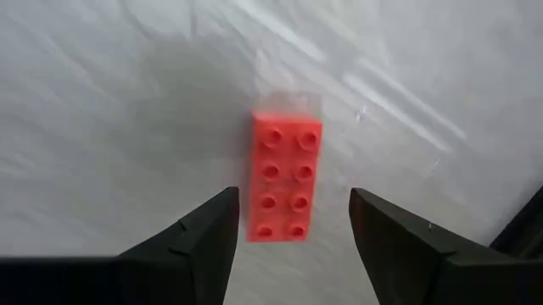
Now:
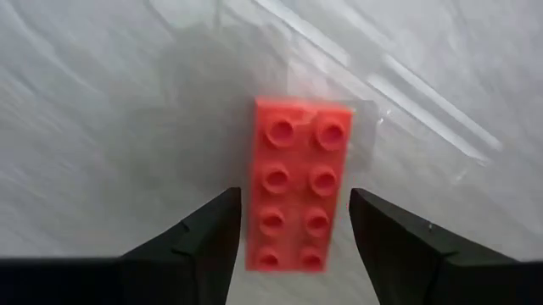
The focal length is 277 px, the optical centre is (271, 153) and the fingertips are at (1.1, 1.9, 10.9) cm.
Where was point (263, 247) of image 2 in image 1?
[260, 224]
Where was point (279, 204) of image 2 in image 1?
[273, 190]
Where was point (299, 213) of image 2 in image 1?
[287, 196]
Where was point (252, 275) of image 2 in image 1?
[252, 245]
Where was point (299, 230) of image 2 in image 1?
[287, 208]
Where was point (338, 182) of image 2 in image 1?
[314, 173]
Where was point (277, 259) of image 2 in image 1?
[271, 231]
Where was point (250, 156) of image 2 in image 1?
[250, 155]
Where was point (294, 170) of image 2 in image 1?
[283, 165]
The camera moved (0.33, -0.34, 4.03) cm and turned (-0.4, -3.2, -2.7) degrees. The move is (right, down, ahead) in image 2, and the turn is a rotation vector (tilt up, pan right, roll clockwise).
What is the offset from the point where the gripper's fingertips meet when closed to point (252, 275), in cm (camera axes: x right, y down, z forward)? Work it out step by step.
Same point in image 1: (252, 245)
Lens distortion: small
With the camera's turn undone = (252, 245) rotated by (0.4, 3.2, 2.7) degrees = (263, 242)
Disparity in y = 242 − 275 = -33 px
Pixels from centre = 242 − 153 = 89 px
Depth = (focal length × move down − pixels from centre × move ahead) ÷ disparity = (277 × (-0.34) − 89 × 4.03) ÷ (-33) = (-94.18 − 358.67) ÷ (-33) = -452.85 ÷ (-33) = 13.7 cm
Right of the camera = (x − centre x) × depth ÷ focal length = (252 − 271) × 13.7 ÷ 277 = -0.9 cm
Down from the camera = (y − centre y) × depth ÷ focal length = (275 − 153) × 13.7 ÷ 277 = 6.0 cm
Offset = (right, down, depth) − fingertips = (-0.9, 6.0, 13.7) − (1.1, 1.9, 10.9) = (-2.0, 4.1, 2.8) cm
Between the fingers? no
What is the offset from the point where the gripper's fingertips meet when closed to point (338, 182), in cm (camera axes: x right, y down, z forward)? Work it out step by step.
Same point in image 1: (314, 173)
Lens distortion: small
With the camera's turn undone = (314, 173) rotated by (0.4, 3.2, 2.7) degrees = (329, 174)
Disparity in x = 329 − 338 = -9 px, too small to triangulate
Estimated depth ≈ 9.3 cm
Right of the camera = (x − centre x) × depth ÷ focal length = (338 − 271) × 9.3 ÷ 277 = 2.2 cm
Down from the camera = (y − centre y) × depth ÷ focal length = (182 − 153) × 9.3 ÷ 277 = 1.0 cm
Offset = (right, down, depth) − fingertips = (2.2, 1.0, 9.3) − (1.1, 1.9, 10.9) = (1.1, -0.9, -1.6) cm
Between the fingers? maybe
